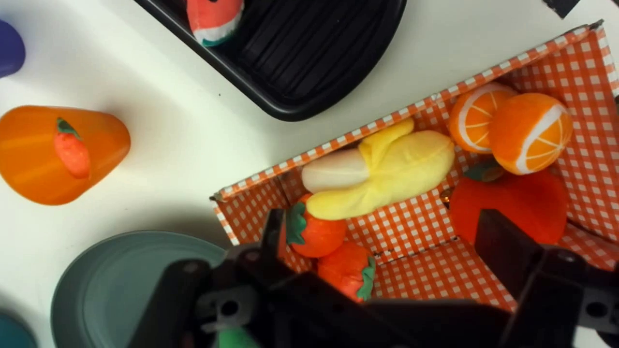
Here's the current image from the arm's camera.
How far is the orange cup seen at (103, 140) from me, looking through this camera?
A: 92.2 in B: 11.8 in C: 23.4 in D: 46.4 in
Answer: B
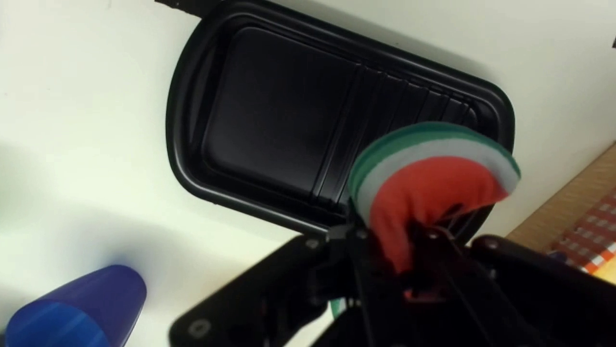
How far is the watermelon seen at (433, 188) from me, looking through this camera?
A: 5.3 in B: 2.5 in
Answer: A
